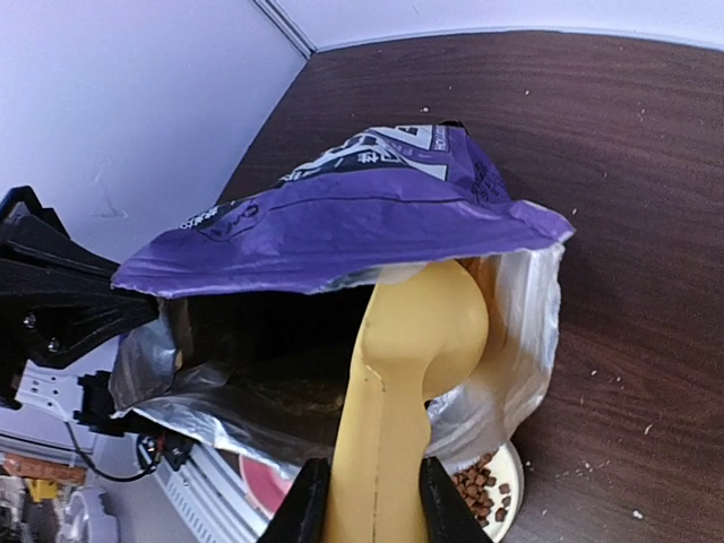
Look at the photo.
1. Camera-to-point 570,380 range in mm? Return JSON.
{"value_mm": 274}
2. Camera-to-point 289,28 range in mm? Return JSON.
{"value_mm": 706}
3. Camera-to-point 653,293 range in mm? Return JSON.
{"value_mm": 260}
